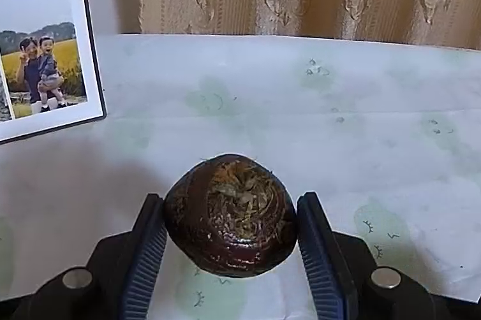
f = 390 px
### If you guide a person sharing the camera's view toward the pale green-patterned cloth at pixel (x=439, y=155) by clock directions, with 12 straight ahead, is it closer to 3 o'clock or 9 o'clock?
3 o'clock

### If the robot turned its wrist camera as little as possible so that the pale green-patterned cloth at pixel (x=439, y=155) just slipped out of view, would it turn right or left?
left

